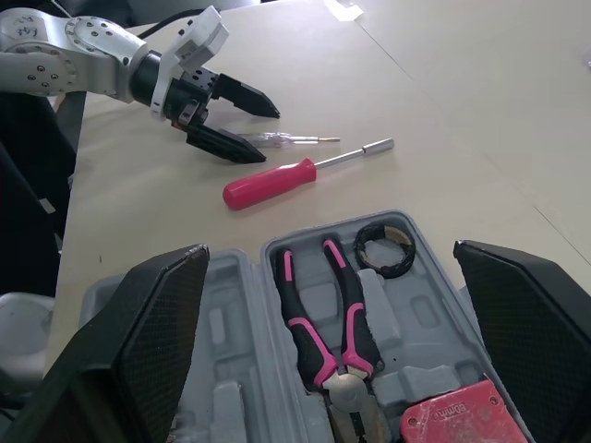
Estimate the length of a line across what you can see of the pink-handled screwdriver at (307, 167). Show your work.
Actual size ≈ 2.2 cm
Opposite edges: (304, 159), (312, 180)
Size in pixels = √((312 - 304)² + (180 - 159)²) = 22 px
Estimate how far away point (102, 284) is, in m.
0.269
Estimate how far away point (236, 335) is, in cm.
24.3
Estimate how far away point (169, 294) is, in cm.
7.3
